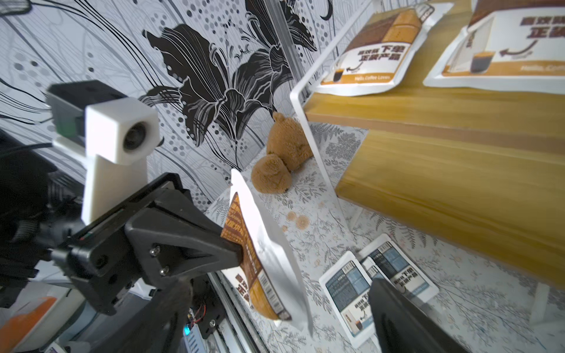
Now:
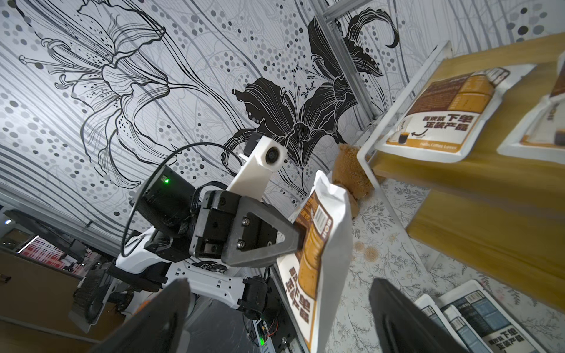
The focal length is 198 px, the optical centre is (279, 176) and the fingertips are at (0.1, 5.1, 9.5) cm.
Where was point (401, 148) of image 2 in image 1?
[336, 87]
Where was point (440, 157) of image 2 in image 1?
[374, 88]
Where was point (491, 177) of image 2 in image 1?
[417, 107]
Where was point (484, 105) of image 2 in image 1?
[414, 36]
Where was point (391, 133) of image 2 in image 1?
[325, 74]
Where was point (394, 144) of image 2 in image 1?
[329, 83]
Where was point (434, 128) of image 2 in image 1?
[369, 61]
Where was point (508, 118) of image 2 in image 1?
[429, 57]
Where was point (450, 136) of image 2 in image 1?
[384, 67]
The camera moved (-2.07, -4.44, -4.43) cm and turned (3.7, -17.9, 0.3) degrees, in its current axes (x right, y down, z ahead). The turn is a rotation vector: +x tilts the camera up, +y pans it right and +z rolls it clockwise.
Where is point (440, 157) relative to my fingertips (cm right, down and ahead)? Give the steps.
Same point in image 1: (374, 88)
Lens distortion: small
Corrected for the turn = (374, 88) rotated by (-3.7, 17.9, -0.3) degrees = (462, 84)
Shift in y = 84 − 157 = -73 px
Pixels from centre = 84 − 176 = -92 px
Depth = (focal length × move down − pixels from centre × move ahead) / shift = (198 × (-4.44) − (-92) × (-4.43)) / (-73) = (-879.12 − 407.56) / (-73) = -1286.68 / (-73) = 17.6 cm
Right of the camera = (x − centre x) × depth / focal length = (440 − 279) × 17.6 / 198 = 14.3 cm
Down from the camera = (y − centre y) × depth / focal length = (157 − 176) × 17.6 / 198 = -1.7 cm
From the fingertips = (right, down, depth) − fingertips = (14.3, -1.7, 17.6) − (0.1, 5.1, 9.5) = (14.2, -6.8, 8.1) cm
Would closing now pinch that exact spot? no
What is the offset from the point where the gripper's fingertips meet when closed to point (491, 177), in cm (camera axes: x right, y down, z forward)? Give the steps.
Same point in image 1: (417, 107)
Lens distortion: small
Corrected for the turn = (417, 107) rotated by (-3.7, 17.9, -0.3) degrees = (533, 99)
Shift in y = 99 − 177 = -78 px
Pixels from centre = 99 − 176 = -77 px
Depth = (focal length × move down − pixels from centre × move ahead) / shift = (198 × (-4.44) − (-77) × (-4.43)) / (-78) = (-879.12 − 341.11) / (-78) = -1220.23 / (-78) = 15.6 cm
Right of the camera = (x − centre x) × depth / focal length = (491 − 279) × 15.6 / 198 = 16.7 cm
Down from the camera = (y − centre y) × depth / focal length = (177 − 176) × 15.6 / 198 = 0.1 cm
From the fingertips = (right, down, depth) − fingertips = (16.7, 0.1, 15.6) − (0.1, 5.1, 9.5) = (16.6, -5.0, 6.1) cm
Would closing now pinch that exact spot? no
